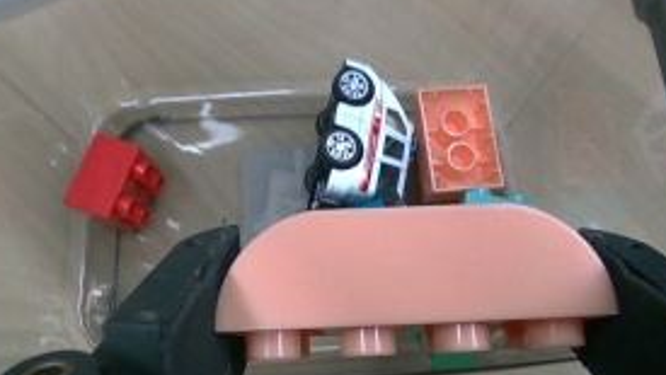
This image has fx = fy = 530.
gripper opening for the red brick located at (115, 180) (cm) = 3.3
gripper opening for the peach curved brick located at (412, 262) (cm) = 1.7
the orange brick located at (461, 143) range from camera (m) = 0.231
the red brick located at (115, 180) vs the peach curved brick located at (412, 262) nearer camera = peach curved brick
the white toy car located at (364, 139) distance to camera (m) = 0.207
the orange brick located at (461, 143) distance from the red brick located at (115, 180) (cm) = 14.4
